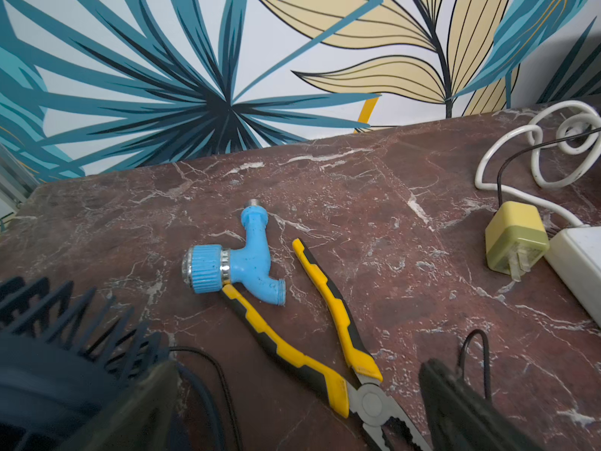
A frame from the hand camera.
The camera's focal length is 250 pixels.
**Question:** Robot self-check: advance 3 inches in gripper direction; still short of the blue tap located at 215,266? True or false?
**Answer:** True

**Question:** Forward distance along the gripper's pointing direction, fingertips to the power strip located at 590,249? Give it in inches.
**Answer:** 4.1

**Question:** Which way must you shift to be aligned with the power strip located at 590,249: left or right?
**Answer:** right

